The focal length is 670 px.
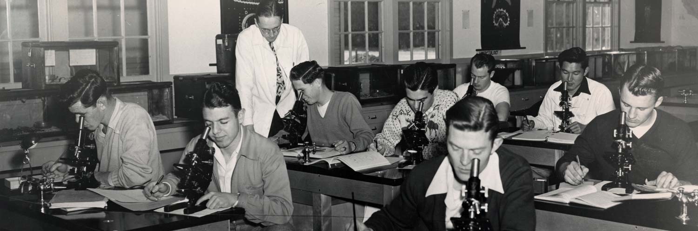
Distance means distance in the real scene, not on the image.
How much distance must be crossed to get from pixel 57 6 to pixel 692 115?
19.1 ft

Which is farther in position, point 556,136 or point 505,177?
point 556,136

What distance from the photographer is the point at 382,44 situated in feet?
26.2

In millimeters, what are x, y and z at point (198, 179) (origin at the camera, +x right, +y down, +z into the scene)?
(-618, 262, 2744)

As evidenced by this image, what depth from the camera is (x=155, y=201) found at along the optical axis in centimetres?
284

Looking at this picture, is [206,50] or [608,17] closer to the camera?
[206,50]

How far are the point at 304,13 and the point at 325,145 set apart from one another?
9.21ft

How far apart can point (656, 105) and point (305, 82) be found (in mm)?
2115

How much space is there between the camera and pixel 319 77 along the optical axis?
4.39 metres

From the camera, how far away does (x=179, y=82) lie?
5.82m

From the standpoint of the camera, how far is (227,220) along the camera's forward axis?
2.62m

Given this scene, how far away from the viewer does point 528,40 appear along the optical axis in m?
9.85

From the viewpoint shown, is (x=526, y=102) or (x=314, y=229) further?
(x=526, y=102)

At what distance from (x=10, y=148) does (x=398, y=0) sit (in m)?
4.74

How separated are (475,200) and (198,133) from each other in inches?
173

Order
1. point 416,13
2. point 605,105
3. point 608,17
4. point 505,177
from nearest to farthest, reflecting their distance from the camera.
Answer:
point 505,177 → point 605,105 → point 416,13 → point 608,17

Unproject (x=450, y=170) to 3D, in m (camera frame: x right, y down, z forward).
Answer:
(0.36, 0.19, 2.35)

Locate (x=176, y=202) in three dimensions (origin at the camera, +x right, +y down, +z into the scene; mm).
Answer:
(-725, 364, 2793)

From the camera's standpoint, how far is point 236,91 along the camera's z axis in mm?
3018

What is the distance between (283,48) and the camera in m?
4.82

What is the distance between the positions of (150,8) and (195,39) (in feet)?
1.62

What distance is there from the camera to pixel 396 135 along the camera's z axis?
4.38 m

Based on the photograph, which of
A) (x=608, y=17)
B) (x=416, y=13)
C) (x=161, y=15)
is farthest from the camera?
(x=608, y=17)
